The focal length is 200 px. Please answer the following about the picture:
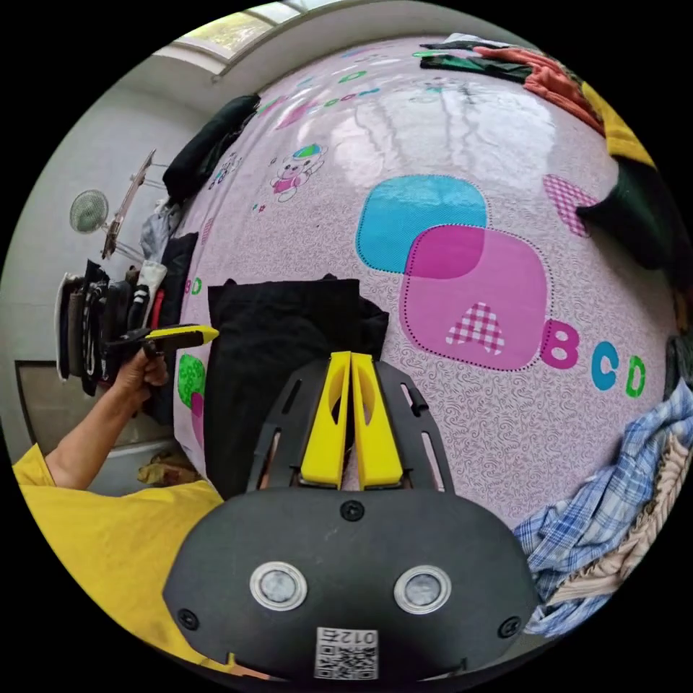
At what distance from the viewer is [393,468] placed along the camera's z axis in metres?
0.060

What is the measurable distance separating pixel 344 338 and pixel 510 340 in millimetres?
143

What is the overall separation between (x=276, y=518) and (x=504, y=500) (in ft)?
0.678

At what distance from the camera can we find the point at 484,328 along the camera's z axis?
0.464 ft

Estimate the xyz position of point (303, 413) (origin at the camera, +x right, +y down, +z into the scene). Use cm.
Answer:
(-1.8, 2.4, 7.8)

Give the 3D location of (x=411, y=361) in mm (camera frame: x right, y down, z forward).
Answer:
(54, 8, 170)

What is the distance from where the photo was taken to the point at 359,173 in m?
0.195

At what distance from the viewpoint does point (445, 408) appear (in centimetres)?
15.6

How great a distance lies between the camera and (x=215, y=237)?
0.343m

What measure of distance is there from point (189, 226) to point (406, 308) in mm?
780

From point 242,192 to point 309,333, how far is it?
0.388 meters

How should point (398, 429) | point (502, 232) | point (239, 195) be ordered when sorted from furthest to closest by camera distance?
point (239, 195)
point (502, 232)
point (398, 429)

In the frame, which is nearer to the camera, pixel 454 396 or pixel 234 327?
pixel 454 396

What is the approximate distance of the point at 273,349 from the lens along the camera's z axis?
0.223 meters

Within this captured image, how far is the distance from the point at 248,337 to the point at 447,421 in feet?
0.796

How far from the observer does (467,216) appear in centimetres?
14.3

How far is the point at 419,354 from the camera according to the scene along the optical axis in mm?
167

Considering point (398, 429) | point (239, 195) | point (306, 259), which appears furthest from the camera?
point (239, 195)

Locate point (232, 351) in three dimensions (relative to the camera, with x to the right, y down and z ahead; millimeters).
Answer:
(-159, -2, 253)

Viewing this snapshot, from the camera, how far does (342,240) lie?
202mm

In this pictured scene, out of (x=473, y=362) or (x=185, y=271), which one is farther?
(x=185, y=271)

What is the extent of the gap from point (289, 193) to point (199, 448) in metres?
0.521
